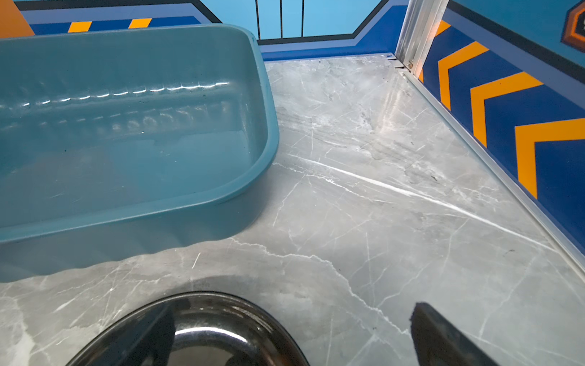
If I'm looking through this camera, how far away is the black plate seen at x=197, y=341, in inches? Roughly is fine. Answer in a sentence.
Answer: The range from the camera to the black plate seen at x=197, y=341 is 6 in.
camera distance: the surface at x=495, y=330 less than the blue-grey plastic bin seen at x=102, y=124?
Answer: yes
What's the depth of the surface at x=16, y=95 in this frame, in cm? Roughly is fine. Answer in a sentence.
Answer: Looking through the camera, the surface at x=16, y=95 is about 27 cm away.
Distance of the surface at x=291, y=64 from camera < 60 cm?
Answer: yes
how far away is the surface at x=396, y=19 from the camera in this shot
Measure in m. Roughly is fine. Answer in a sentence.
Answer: The distance between the lens and the surface at x=396, y=19 is 0.41 m.
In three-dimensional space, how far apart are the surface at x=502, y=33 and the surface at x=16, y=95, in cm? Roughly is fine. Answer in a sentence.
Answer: distance from the surface at x=502, y=33 to the surface at x=16, y=95 is roughly 58 cm
